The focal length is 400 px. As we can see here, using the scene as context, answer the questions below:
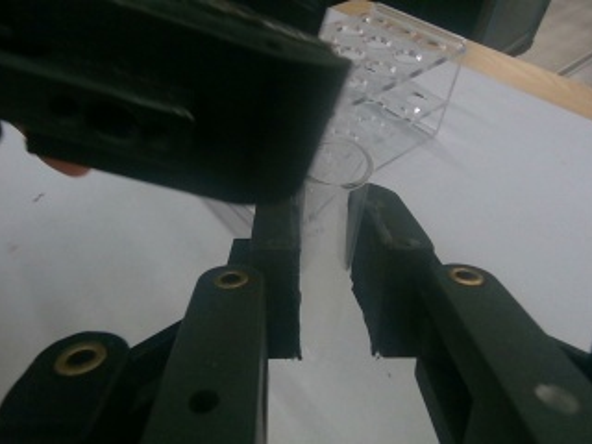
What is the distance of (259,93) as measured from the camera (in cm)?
4.8

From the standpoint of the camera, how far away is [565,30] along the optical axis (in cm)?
209.2

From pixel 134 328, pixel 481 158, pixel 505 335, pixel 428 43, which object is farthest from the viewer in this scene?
pixel 481 158

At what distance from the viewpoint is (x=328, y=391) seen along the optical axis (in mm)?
178

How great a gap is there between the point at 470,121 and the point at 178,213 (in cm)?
23.5

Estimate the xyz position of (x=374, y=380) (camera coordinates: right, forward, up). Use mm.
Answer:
(36, 182, -72)

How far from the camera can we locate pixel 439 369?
0.072m

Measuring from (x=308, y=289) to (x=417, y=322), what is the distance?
0.027 m

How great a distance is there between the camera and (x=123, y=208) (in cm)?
24.9

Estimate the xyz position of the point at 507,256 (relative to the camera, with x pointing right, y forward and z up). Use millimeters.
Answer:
(121, 230, -20)

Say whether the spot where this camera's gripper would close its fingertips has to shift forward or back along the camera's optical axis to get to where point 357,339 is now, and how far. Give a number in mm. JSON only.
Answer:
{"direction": "forward", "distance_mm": 82}

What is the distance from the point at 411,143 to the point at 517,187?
77 millimetres

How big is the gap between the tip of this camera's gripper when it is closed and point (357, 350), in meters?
0.098

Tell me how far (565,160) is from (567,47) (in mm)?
2184

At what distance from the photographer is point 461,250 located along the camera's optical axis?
23.2 centimetres

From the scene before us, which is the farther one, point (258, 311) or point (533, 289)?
point (533, 289)

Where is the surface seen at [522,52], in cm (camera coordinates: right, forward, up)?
(99.2, 174.6, 74.1)

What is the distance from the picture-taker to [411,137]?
29.6 centimetres

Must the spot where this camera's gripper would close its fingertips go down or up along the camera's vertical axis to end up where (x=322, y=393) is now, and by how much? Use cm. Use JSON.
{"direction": "down", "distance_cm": 6.9}

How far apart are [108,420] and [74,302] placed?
0.593ft

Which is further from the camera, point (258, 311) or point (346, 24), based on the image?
point (346, 24)

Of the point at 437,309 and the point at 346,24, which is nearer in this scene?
the point at 437,309

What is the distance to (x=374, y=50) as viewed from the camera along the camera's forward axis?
248mm

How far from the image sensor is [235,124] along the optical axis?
0.163ft

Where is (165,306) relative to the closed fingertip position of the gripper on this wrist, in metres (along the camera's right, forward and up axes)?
(-0.075, 0.092, -0.036)

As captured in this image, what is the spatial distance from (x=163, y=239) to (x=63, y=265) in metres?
0.054

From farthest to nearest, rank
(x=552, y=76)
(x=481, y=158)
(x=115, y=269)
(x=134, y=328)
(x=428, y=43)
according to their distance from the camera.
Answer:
1. (x=552, y=76)
2. (x=481, y=158)
3. (x=428, y=43)
4. (x=115, y=269)
5. (x=134, y=328)
